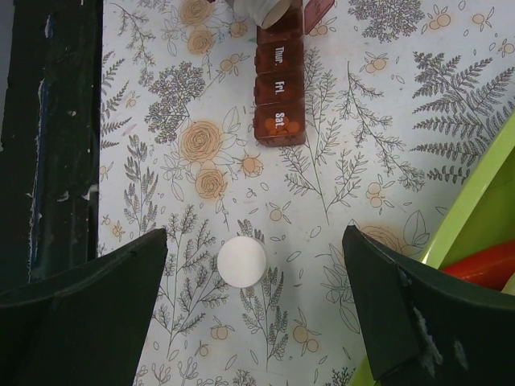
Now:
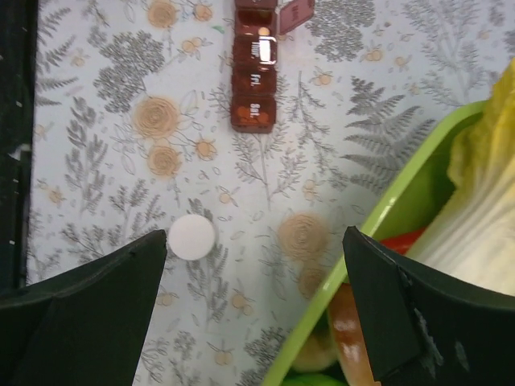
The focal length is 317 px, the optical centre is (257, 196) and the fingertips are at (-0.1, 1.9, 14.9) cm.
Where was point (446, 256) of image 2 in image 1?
out of view
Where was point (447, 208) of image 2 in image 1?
out of view
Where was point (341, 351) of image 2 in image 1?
out of view
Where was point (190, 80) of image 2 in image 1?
[230, 97]
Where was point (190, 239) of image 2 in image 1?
[240, 264]
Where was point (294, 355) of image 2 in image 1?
out of view
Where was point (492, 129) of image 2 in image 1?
out of view
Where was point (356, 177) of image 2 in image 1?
[435, 171]
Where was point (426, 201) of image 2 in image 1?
out of view
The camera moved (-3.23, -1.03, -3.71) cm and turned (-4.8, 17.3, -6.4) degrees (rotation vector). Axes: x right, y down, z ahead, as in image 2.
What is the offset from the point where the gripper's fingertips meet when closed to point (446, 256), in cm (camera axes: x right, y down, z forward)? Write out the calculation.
In image 1: out of view, so can't triangulate
Estimated depth ≈ 18.8 cm
Right of the camera = (x - centre x) * depth / focal length = (446 - 257) * 18.8 / 317 = 11.2 cm
Down from the camera = (y - centre y) * depth / focal length = (256 - 196) * 18.8 / 317 = 3.6 cm
Offset = (right, down, depth) - fingertips = (11.2, 3.6, 18.8) - (-0.1, 1.9, 14.9) = (11.3, 1.7, 3.9) cm
If I closed now, would that point be between the fingertips? no
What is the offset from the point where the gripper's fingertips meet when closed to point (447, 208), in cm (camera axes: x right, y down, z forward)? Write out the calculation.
In image 1: out of view, so can't triangulate
Estimated depth ≈ 21.2 cm
Right of the camera = (x - centre x) * depth / focal length = (447 - 257) * 21.2 / 317 = 12.7 cm
Down from the camera = (y - centre y) * depth / focal length = (208 - 196) * 21.2 / 317 = 0.8 cm
Offset = (right, down, depth) - fingertips = (12.7, 0.8, 21.2) - (-0.1, 1.9, 14.9) = (12.8, -1.1, 6.3) cm
If I closed now, would that point be between the fingertips? no
